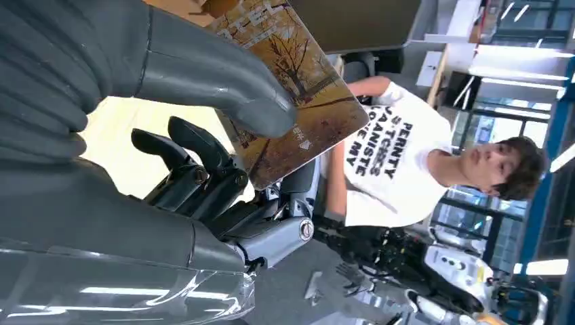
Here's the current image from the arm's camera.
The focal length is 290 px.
Operator: Can you tell how far the spot at pixel (464, 263) is from the camera? A rough figure will do.
Robot: 6 feet.
Operator: Is the spot at pixel (553, 249) or is the spot at pixel (148, 166) the farther one from the camera?
Robot: The spot at pixel (553, 249).
Operator: what depth is the spot at pixel (418, 269) at
A rough figure will do.
Robot: 6 feet.
Operator: Need depth of the spot at pixel (477, 258) from the camera. A rough figure will do.
Robot: 6 feet.
